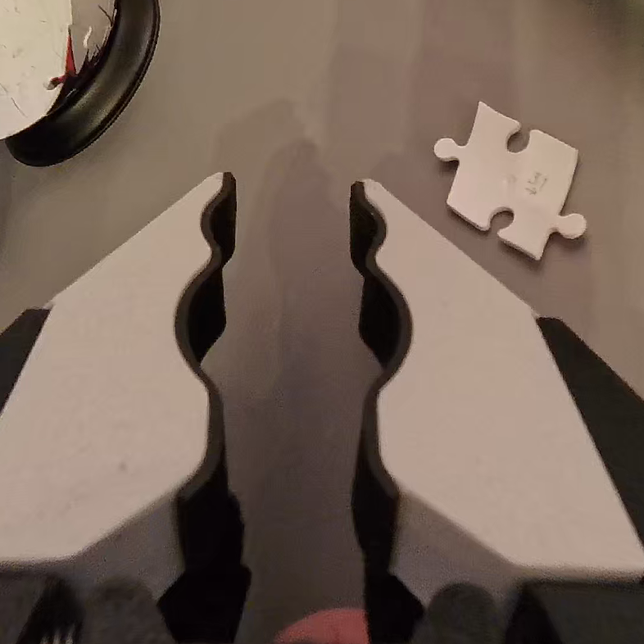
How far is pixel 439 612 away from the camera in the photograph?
0.063 metres

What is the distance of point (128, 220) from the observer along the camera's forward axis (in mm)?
221

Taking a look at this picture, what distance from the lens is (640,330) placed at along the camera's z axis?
0.134 metres

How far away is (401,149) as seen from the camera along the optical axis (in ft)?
0.567

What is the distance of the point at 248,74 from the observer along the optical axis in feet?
0.688

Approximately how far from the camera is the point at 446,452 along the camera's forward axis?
0.253 feet

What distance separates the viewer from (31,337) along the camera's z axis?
8.8cm

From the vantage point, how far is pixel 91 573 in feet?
0.214

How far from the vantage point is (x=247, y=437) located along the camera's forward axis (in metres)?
0.174
